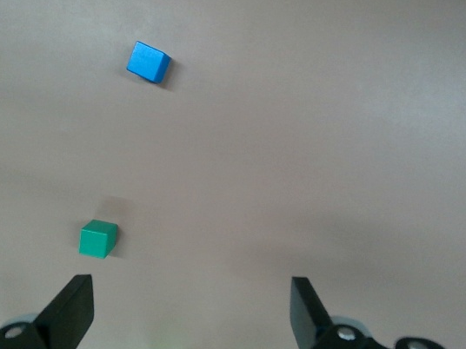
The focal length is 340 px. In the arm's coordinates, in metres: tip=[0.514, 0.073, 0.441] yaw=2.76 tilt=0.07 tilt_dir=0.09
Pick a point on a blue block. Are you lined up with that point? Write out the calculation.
Blue block: pixel (149, 62)
Where the gripper would land: (224, 159)
Gap right in the picture ≈ -0.116 m
Gap up in the picture ≈ 0.163 m
Picture right, in the arm's axes = (cos(yaw), sin(yaw)) = (cos(2.76), sin(2.76)) = (-0.928, 0.372)
Picture up, in the arm's axes = (-sin(yaw), cos(yaw)) = (-0.372, -0.928)
Move = gap right × picture right + gap up × picture up = -0.116 × (-0.928, 0.372) + 0.163 × (-0.372, -0.928) = (0.047, -0.194) m
New position = tip + move = (0.514, 0.073) + (0.047, -0.194) = (0.561, -0.121) m
Length of the move = √(0.047² + (-0.194)²) = 0.200 m
Lined up (within 0.02 m)? 0.200 ≥ 0.02, so no
